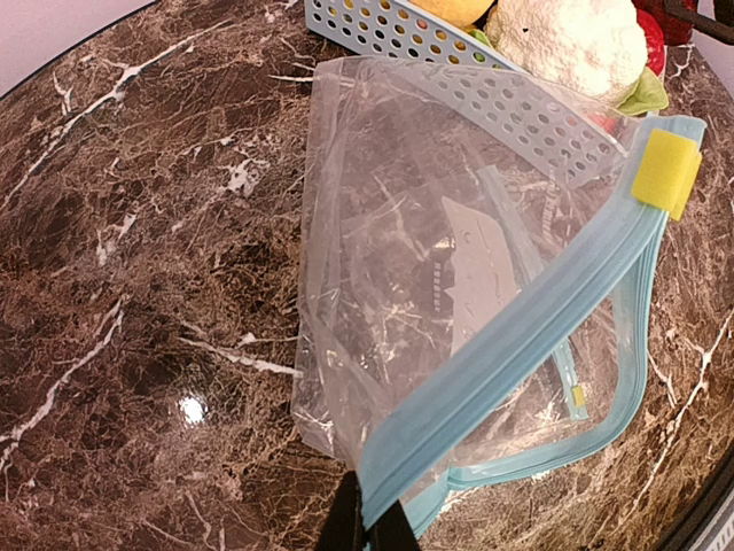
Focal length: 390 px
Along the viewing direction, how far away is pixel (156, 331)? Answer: 237 mm
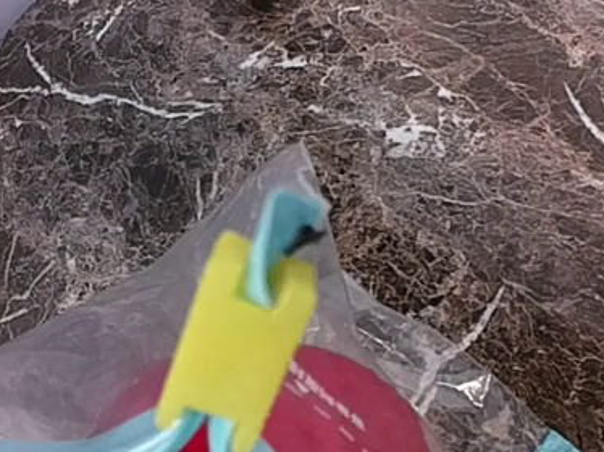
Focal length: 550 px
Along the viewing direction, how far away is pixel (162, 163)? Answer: 322 mm
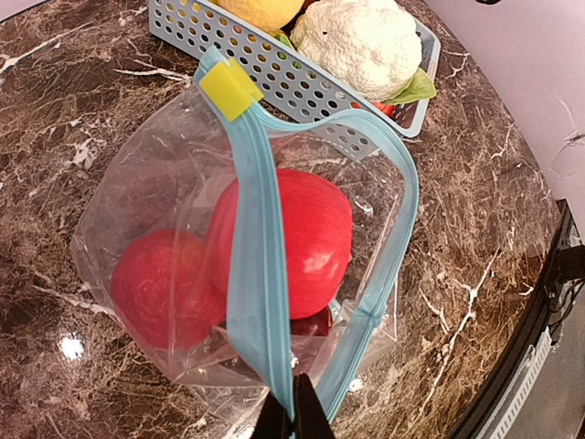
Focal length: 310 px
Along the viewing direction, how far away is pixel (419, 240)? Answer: 326 mm
